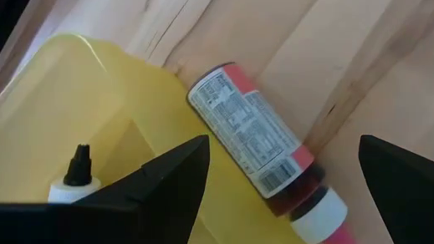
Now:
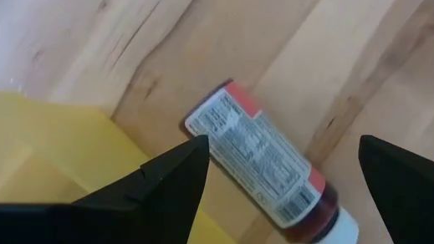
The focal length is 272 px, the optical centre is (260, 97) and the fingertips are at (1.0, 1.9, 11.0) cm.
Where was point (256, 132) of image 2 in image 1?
[245, 107]
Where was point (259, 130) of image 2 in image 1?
[248, 106]
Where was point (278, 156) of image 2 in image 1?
[263, 130]
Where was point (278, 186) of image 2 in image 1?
[260, 157]
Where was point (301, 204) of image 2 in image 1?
[281, 176]
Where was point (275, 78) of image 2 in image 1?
[280, 66]
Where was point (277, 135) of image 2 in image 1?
[266, 112]
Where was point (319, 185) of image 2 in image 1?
[304, 162]
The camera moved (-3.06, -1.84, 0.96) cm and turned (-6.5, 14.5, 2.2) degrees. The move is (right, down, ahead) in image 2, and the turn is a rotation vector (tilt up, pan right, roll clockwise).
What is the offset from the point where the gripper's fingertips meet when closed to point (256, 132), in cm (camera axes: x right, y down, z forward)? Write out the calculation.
Same point in image 1: (245, 107)
Lens distortion: small
Without the rotation = (245, 107) rotated by (6.5, -14.5, -2.2) degrees = (173, 78)
Shift in x = 173 - 256 = -83 px
Pixels from centre = 173 - 260 = -87 px
Depth = (focal length * move right - pixels from centre * move ahead) / shift = (272 * (-3.06) - (-87) * 0.96) / (-83) = (-832.32 - (-83.52)) / (-83) = -748.8 / (-83) = 9.0 cm
Right of the camera = (x - centre x) * depth / focal length = (256 - 260) * 9.0 / 272 = -0.1 cm
Down from the camera = (y - centre y) * depth / focal length = (132 - 97) * 9.0 / 272 = 1.2 cm
From the fingertips = (right, down, depth) - fingertips = (-0.1, 1.2, 9.0) - (1.0, 1.9, 11.0) = (-1.1, -0.7, -2.0) cm
Is that point where the fingertips would close? maybe
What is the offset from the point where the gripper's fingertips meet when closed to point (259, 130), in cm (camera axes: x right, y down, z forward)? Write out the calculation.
Same point in image 1: (248, 106)
Lens distortion: small
Without the rotation = (248, 106) rotated by (6.5, -14.5, -2.2) degrees = (176, 76)
Shift in x = 176 - 259 = -83 px
Pixels from centre = 176 - 260 = -84 px
Depth = (focal length * move right - pixels from centre * move ahead) / shift = (272 * (-3.06) - (-84) * 0.96) / (-83) = (-832.32 - (-80.64)) / (-83) = -751.68 / (-83) = 9.1 cm
Right of the camera = (x - centre x) * depth / focal length = (259 - 260) * 9.1 / 272 = 0.0 cm
Down from the camera = (y - centre y) * depth / focal length = (130 - 97) * 9.1 / 272 = 1.1 cm
From the fingertips = (right, down, depth) - fingertips = (0.0, 1.1, 9.1) - (1.0, 1.9, 11.0) = (-1.0, -0.8, -1.9) cm
Is that point where the fingertips would close? maybe
